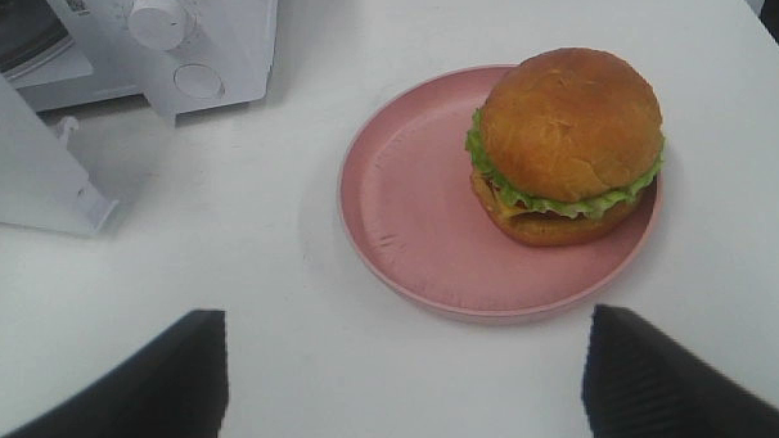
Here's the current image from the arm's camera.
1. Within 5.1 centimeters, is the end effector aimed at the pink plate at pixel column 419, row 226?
nope
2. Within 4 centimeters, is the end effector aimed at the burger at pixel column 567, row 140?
nope
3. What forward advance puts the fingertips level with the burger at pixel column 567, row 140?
That'd be 23.2 centimeters.
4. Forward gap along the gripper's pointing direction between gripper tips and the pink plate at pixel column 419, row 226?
28.9 centimeters in the pointing direction.
